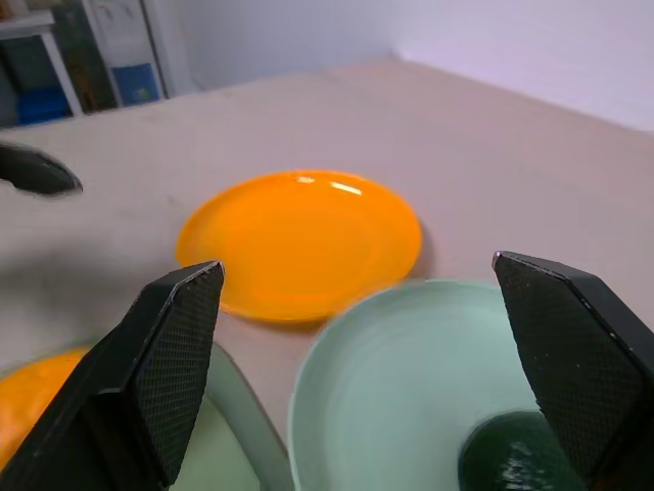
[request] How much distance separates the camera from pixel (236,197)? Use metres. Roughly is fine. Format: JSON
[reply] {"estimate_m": 0.38}
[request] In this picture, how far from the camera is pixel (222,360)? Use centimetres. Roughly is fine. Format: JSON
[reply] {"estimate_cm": 24}
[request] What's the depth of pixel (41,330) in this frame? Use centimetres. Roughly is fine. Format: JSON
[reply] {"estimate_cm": 27}
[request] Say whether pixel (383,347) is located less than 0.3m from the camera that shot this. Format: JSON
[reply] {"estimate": true}
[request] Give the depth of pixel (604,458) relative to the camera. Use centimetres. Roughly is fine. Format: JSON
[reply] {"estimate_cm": 6}
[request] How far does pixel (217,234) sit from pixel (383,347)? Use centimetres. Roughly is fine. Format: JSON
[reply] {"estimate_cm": 18}
